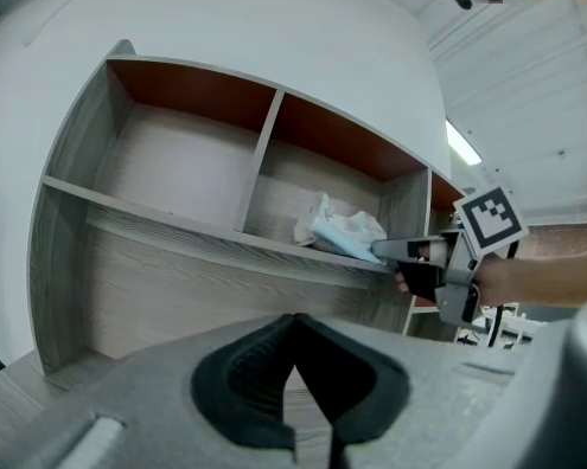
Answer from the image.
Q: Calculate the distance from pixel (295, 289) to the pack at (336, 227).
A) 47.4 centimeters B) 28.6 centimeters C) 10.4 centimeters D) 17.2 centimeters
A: D
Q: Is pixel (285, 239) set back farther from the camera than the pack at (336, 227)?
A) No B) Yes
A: B
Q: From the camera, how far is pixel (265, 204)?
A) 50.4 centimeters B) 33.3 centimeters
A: B
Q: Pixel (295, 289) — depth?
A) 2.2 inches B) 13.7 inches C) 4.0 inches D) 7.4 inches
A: B
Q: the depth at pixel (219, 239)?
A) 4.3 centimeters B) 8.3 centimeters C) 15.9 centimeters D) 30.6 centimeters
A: D
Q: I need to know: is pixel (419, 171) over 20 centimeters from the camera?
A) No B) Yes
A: B
